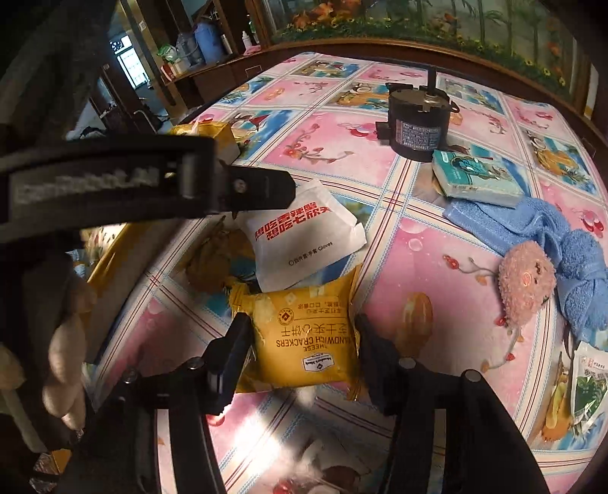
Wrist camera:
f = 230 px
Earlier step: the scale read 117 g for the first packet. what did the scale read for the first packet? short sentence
The scale read 117 g.
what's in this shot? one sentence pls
A black gripper has its jaws around a yellow packet of sandwich crackers, with a white packet, a blue towel, a fuzzy pink item and a black cylindrical device nearby.
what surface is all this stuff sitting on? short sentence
It's sitting on a table with a colorful, patterned pink and blue cover.
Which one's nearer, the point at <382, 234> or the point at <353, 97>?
Should be the point at <382, 234>.
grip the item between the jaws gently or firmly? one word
Gently
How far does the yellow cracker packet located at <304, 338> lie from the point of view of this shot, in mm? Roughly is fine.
Somewhere near 100 mm.
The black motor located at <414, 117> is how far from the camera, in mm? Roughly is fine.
About 146 mm from the camera.
